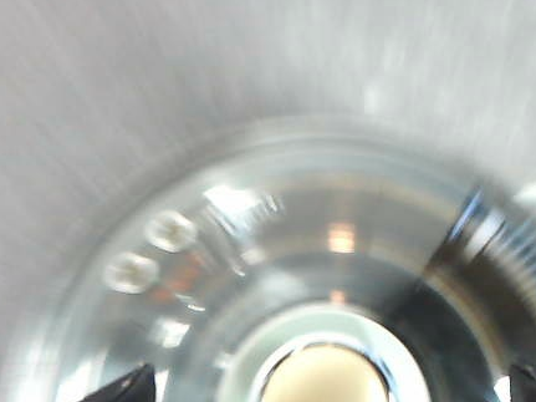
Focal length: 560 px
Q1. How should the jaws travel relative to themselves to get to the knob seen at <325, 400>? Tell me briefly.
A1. About 3 mm left, 25 mm down and 29 mm forward.

